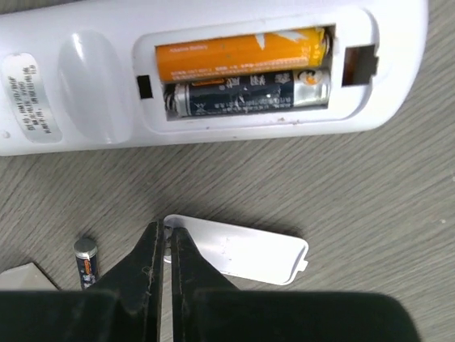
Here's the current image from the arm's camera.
Question: Edge to edge, how wide is the dark grey battery seen at [277, 91]? Round it.
Answer: 1 cm

Question: So how far away from us is the orange battery seen at [291, 49] in this picture?
A) 6 cm
B) 9 cm
Answer: B

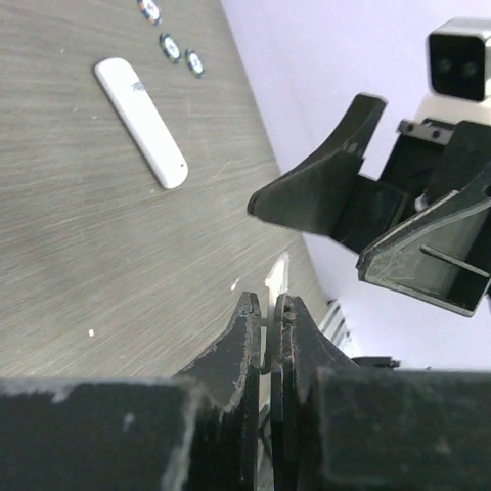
Question: Edge to edge, how wide is the white remote control?
A) 4 cm
B) 6 cm
Answer: A

Question: So how far away from us is the white remote control in this picture?
A) 16 cm
B) 74 cm
C) 27 cm
D) 44 cm
Answer: D

